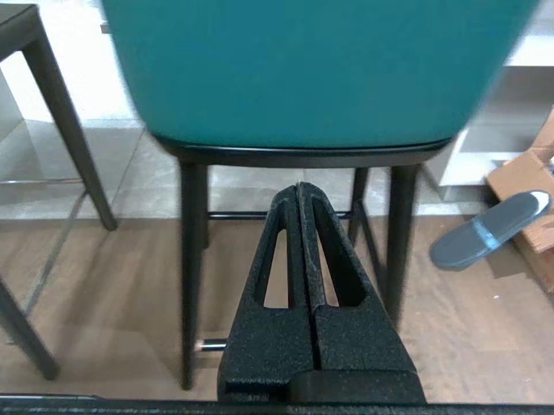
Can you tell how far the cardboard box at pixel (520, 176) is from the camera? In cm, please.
It's 100.4 centimeters away.
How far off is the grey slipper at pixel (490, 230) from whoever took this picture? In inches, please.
It's roughly 37.2 inches from the lens.
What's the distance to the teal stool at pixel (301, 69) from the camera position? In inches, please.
Its depth is about 12.0 inches.
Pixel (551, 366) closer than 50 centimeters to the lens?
no
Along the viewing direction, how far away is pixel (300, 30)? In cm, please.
About 27.9 centimeters.
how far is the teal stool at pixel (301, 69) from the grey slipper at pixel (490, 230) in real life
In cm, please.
Around 84.3 centimeters.
